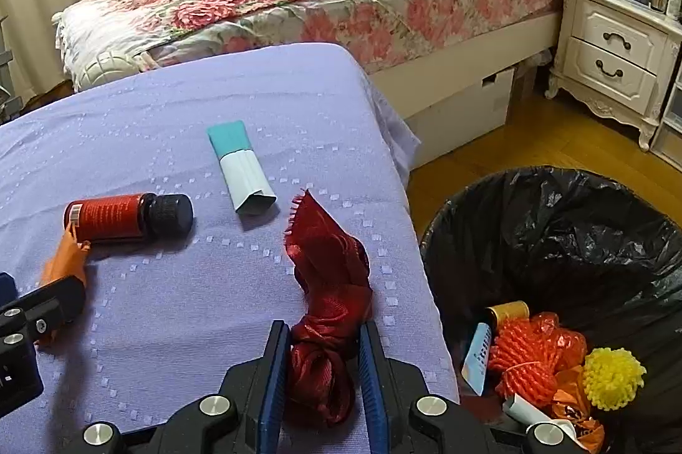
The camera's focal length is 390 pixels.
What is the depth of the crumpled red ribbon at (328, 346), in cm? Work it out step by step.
Physical size ≈ 6.8 cm
Edges: (327, 213), (330, 426)
Size in pixels = √((330 − 327)² + (426 − 213)²) = 213 px
Distance = focal length × physical size ÷ size in pixels = 390 × 6.8 ÷ 213 = 12.5 cm
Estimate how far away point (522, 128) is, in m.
1.288
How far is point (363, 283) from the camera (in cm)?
12.7
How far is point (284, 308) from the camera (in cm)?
14.4
